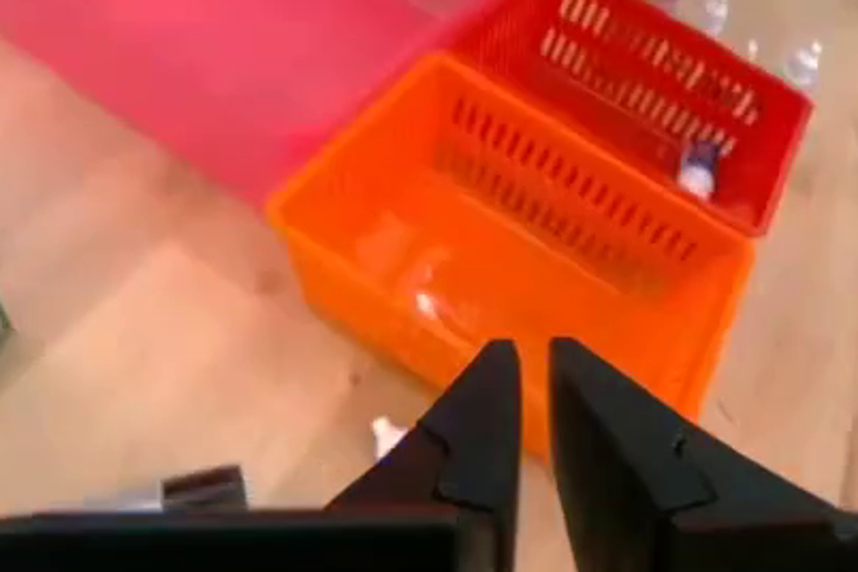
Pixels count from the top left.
**The distance from the gripper fingertips to the orange basket near column 474, row 231 is what?
[a] 0.12 meters
[b] 0.31 meters
[c] 0.50 meters
[d] 0.20 meters**
[d] 0.20 meters

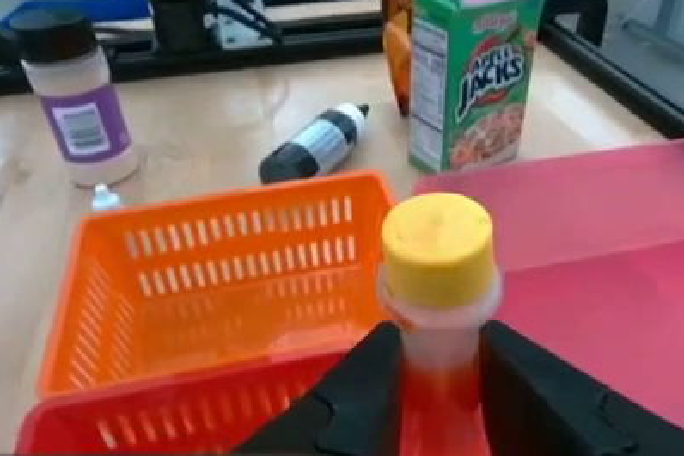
**The distance from the gripper fingertips to the red basket near column 181, row 415 is what?
[a] 0.13 meters
[b] 0.27 meters**
[a] 0.13 meters

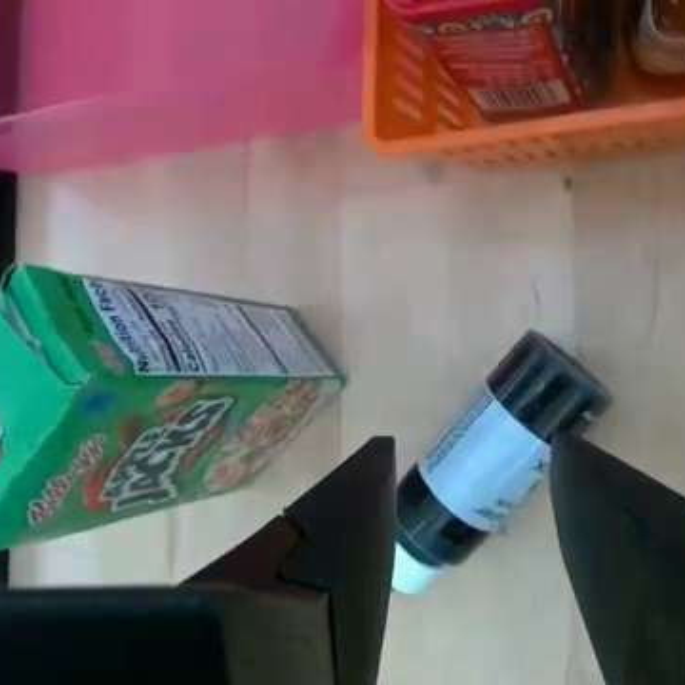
**The distance from the gripper fingertips to the green cereal box near column 122, row 396 is what?
[a] 0.03 meters
[b] 0.04 meters
[c] 0.10 meters
[d] 0.06 meters**
[c] 0.10 meters

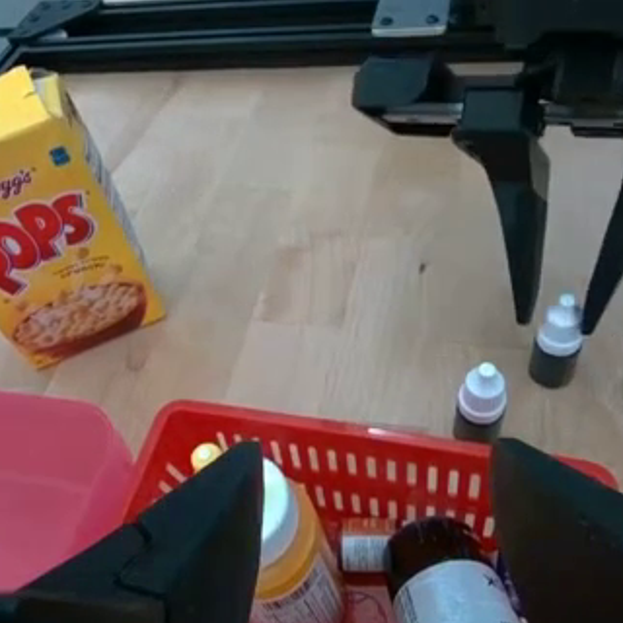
**The distance from the gripper fingertips to the white cap near column 479, row 396 is what?
[a] 0.13 meters
[b] 0.07 meters**
[a] 0.13 meters

